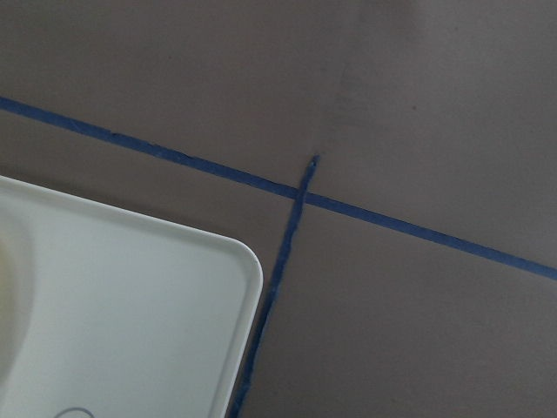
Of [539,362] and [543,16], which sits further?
[543,16]

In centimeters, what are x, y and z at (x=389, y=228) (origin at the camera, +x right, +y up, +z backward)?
(9.9, -1.6, -36.3)

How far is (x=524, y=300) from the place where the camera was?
14.87 inches

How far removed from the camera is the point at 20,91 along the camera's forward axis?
32.4 centimetres

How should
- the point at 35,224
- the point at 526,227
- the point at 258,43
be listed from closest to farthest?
the point at 35,224 < the point at 258,43 < the point at 526,227

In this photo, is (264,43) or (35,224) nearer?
(35,224)

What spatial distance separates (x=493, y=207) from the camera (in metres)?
0.381

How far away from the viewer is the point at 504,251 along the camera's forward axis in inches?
14.91

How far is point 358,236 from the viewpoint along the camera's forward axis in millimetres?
358

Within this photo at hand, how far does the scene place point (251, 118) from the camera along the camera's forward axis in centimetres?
35.2

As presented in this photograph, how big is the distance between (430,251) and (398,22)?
0.217m

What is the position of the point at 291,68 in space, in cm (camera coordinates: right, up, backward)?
(1.1, 12.7, -36.1)

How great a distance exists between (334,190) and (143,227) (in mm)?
165

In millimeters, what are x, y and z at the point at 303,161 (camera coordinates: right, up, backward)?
(21, 44, -356)

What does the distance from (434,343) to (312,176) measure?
18.5cm

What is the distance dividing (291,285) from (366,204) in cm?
9.9

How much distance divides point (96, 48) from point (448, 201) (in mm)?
336

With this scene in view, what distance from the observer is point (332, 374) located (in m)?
0.344

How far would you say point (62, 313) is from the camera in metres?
0.313

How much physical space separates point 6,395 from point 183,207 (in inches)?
7.56

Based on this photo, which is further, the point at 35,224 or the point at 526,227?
the point at 526,227

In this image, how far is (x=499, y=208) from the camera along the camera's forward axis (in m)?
0.382

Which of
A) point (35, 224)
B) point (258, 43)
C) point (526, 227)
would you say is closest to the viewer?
point (35, 224)
